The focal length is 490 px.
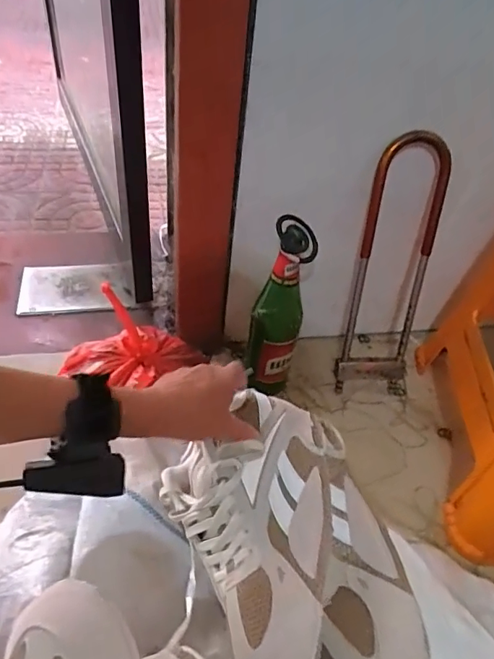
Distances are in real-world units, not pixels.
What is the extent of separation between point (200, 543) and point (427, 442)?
0.435 metres

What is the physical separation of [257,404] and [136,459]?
0.143 meters

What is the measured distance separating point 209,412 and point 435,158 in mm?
490

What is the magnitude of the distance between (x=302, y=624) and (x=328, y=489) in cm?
10.9

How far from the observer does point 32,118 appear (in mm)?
1194

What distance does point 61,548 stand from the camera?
0.450 metres

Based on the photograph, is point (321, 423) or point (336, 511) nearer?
point (336, 511)

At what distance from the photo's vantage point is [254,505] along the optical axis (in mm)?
417

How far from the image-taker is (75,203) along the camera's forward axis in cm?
109.8

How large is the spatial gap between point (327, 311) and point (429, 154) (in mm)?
285

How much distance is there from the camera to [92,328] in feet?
2.852

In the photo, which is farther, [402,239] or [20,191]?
[20,191]

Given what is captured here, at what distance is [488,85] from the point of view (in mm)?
742

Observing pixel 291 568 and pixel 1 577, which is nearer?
pixel 291 568

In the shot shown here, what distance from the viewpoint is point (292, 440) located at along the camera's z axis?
444 millimetres

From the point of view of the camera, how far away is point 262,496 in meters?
0.419

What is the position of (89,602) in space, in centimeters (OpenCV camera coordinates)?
(-10.8, 18.8, 34.1)

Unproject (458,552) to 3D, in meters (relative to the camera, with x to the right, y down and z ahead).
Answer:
(0.273, 0.288, 0.639)

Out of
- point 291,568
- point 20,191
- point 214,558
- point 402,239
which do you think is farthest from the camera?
point 20,191

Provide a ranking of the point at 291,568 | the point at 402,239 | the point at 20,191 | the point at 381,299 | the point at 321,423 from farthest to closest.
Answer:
the point at 20,191 > the point at 381,299 > the point at 402,239 > the point at 321,423 > the point at 291,568

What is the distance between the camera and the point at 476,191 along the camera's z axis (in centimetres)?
88.6

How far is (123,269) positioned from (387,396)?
1.669 feet

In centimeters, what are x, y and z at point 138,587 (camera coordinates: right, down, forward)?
(-9.9, 23.5, 45.2)
